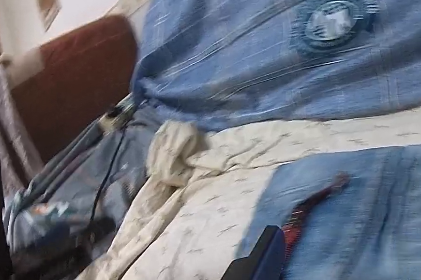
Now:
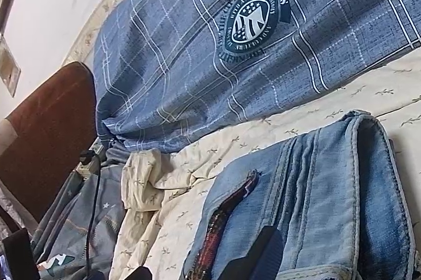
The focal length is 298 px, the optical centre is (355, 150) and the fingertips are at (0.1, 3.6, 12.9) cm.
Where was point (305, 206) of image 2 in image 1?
[401, 219]
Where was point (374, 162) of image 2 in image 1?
out of view
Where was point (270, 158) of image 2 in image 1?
[362, 162]
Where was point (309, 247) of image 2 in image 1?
[415, 260]
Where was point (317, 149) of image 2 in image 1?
[418, 165]
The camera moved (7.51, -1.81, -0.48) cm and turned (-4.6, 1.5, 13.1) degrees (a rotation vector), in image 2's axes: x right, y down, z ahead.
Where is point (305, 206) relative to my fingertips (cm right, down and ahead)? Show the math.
In image 1: (401, 219)
Lens distortion: small
Without the rotation = (401, 219) rotated by (4.6, -1.5, -13.1) degrees = (404, 183)
Shift in x = 404 - 305 = 99 px
Pixels from centre = 404 - 355 = 49 px
Depth = (focal length * move right - pixels from centre * move ahead) / shift = (298 * 7.51 - 49 * (-0.48)) / 99 = (2237.98 - (-23.52)) / 99 = 2261.5 / 99 = 22.8 cm
Right of the camera = (x - centre x) * depth / focal length = (305 - 355) * 22.8 / 298 = -3.8 cm
Down from the camera = (y - centre y) * depth / focal length = (206 - 150) * 22.8 / 298 = 4.3 cm
From the fingertips = (right, down, depth) - fingertips = (-3.8, 4.3, 22.8) - (0.1, 3.6, 12.9) = (-3.9, 0.7, 9.9) cm
Is that point where the fingertips would close? no
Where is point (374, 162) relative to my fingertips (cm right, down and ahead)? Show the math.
In image 1: out of view, so can't triangulate
Estimated depth ~ 24.6 cm
Right of the camera = (x - centre x) * depth / focal length = (374 - 355) * 24.6 / 298 = 1.6 cm
Down from the camera = (y - centre y) * depth / focal length = (162 - 150) * 24.6 / 298 = 1.0 cm
From the fingertips = (right, down, depth) - fingertips = (1.6, 1.0, 24.6) - (0.1, 3.6, 12.9) = (1.5, -2.6, 11.7) cm
Is that point where the fingertips would close? no
